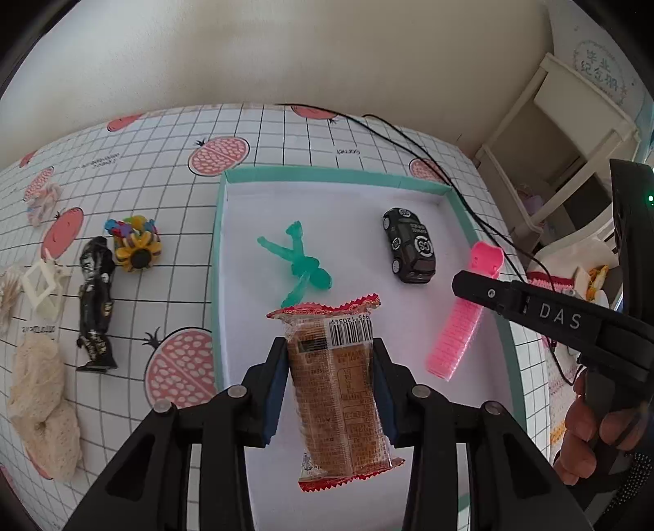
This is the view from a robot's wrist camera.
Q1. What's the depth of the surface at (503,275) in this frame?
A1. 25.0 cm

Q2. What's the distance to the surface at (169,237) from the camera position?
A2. 17.8 cm

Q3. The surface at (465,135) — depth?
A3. 41.5 cm

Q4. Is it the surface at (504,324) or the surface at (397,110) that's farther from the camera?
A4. the surface at (397,110)

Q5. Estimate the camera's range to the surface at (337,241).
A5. 20.6 cm

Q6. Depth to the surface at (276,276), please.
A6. 18.2 cm

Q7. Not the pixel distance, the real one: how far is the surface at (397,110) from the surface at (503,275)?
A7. 34.1 cm

